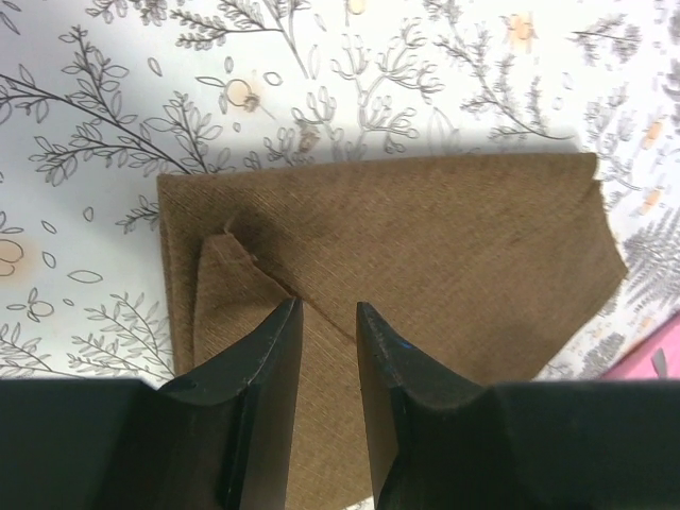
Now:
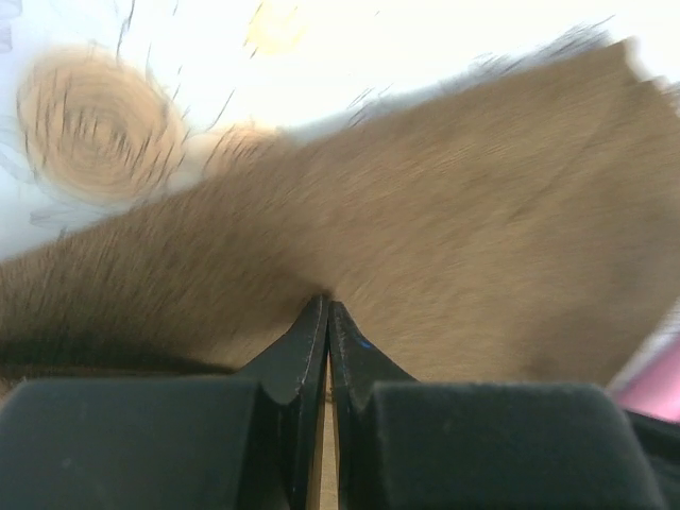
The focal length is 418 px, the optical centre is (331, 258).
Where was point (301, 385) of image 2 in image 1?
on the gripper
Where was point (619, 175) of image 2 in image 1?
[588, 280]
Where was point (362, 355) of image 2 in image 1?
on the gripper
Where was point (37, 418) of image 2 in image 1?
on the gripper
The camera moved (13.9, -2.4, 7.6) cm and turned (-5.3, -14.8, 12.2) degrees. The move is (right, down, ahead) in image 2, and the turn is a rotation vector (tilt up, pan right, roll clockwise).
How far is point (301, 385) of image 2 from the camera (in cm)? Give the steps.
Match in image 1: it moves with the camera, so can't triangulate
Estimated depth ≈ 7.4 cm
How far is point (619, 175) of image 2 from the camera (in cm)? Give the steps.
Match in image 1: (588, 280)
Lens distortion: small
With the camera's turn undone = (588, 280) rotated by (5.3, 14.8, -12.2) degrees = (765, 160)
Disparity in x = 765 − 619 = 146 px
Pixels from centre = 765 − 331 = 434 px
Depth = (focal length × move right − pixels from centre × move ahead) ÷ disparity = (418 × 13.9 − 434 × 7.6) ÷ 146 = (5810.2 − 3298.4) ÷ 146 = 2511.8 ÷ 146 = 17.2 cm
